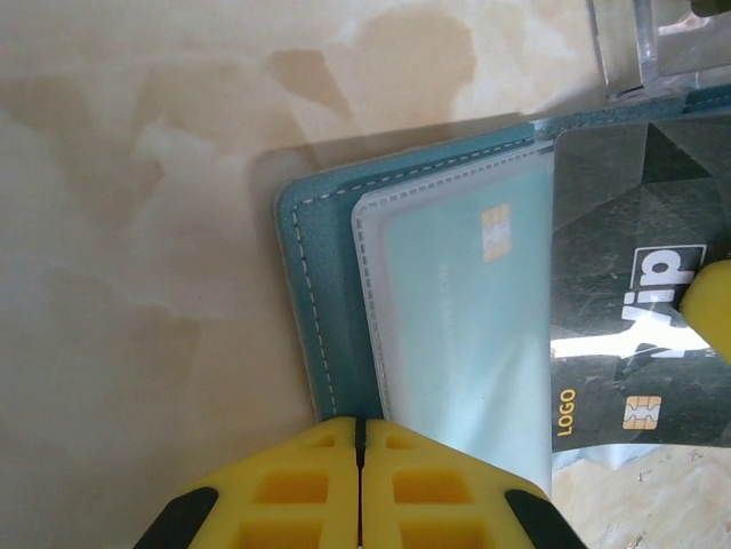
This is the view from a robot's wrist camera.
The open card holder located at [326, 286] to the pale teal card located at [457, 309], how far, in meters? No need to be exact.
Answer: About 0.03 m
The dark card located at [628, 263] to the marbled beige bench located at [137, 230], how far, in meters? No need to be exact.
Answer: About 0.10 m
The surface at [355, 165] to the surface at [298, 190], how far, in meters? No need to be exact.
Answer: About 0.01 m
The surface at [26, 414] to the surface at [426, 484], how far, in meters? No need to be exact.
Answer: About 0.06 m
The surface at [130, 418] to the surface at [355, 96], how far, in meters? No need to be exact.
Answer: About 0.07 m
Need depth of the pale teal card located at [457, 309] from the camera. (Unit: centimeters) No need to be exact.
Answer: About 9 cm
